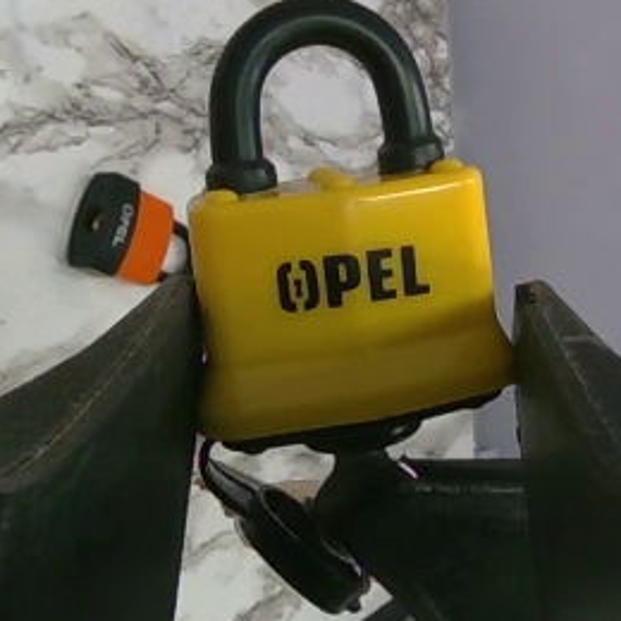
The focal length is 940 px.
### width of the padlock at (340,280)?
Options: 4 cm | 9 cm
4 cm

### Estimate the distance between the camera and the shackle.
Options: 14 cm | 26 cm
14 cm

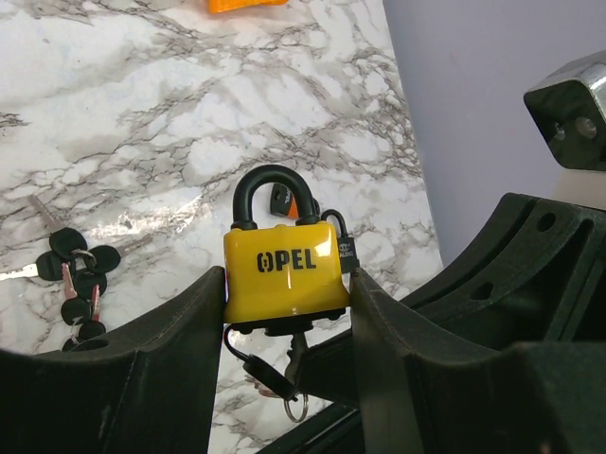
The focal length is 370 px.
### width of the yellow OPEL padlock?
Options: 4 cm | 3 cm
4 cm

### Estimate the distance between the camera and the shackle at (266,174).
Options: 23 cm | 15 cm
15 cm

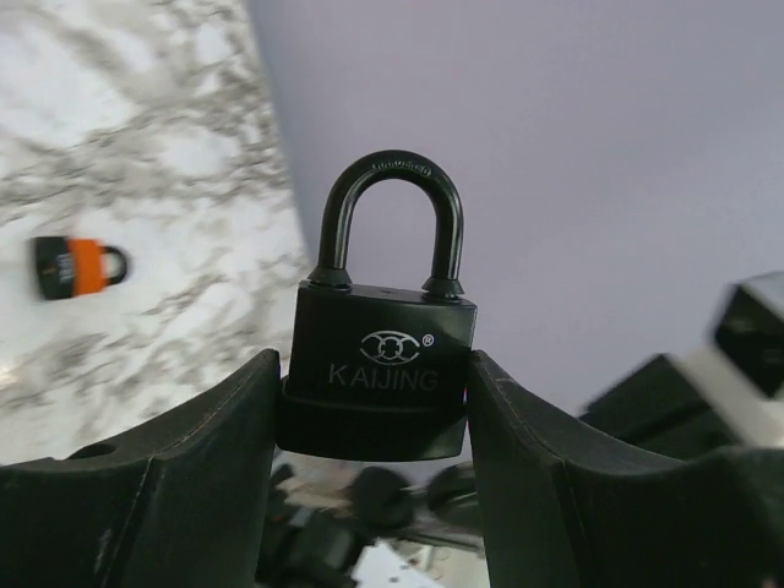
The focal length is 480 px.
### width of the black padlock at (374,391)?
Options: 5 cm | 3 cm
5 cm

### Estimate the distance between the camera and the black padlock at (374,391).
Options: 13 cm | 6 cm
13 cm

